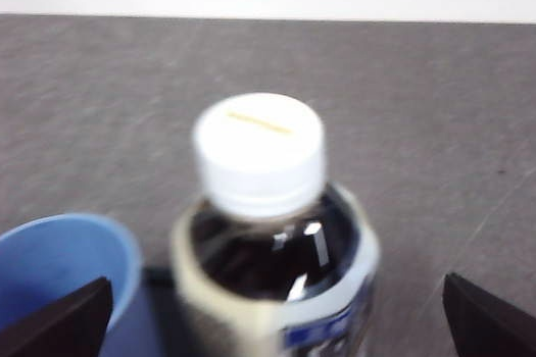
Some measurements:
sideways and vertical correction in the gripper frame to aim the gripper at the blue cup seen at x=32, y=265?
Left by 12.4 centimetres and down by 5.2 centimetres

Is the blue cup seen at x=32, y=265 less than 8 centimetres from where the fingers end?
No

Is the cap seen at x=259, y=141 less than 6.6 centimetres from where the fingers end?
Yes

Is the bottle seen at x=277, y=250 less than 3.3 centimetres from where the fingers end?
Yes

